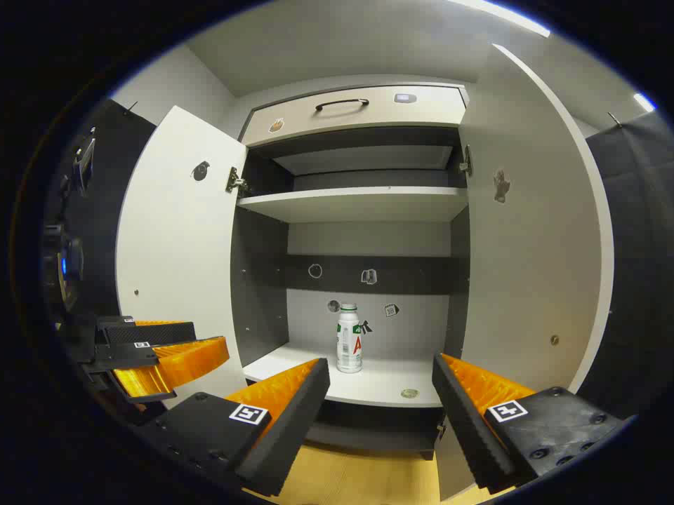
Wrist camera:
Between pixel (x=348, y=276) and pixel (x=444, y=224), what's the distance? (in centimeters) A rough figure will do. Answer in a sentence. The 3D distance between pixel (x=348, y=276) and pixel (x=444, y=224) comes to 31 cm.
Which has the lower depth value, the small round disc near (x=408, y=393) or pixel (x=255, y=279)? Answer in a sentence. Of the small round disc near (x=408, y=393) and pixel (x=255, y=279), the lower depth value goes to the small round disc near (x=408, y=393).
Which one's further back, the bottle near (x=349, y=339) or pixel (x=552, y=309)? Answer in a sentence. As for the bottle near (x=349, y=339) and pixel (x=552, y=309), the farther away is the bottle near (x=349, y=339).
